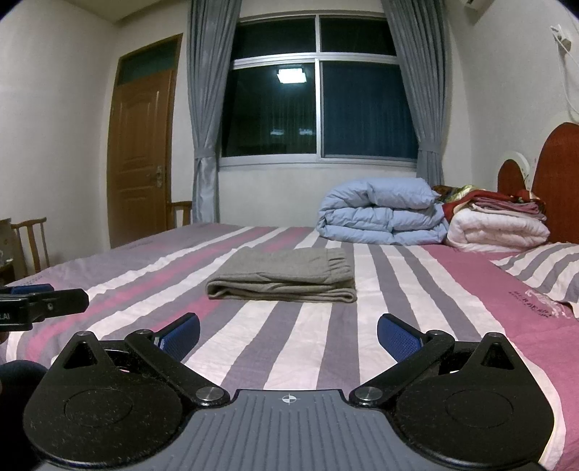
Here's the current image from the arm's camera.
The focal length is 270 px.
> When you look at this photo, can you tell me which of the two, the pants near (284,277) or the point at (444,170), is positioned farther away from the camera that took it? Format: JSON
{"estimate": "point at (444,170)"}
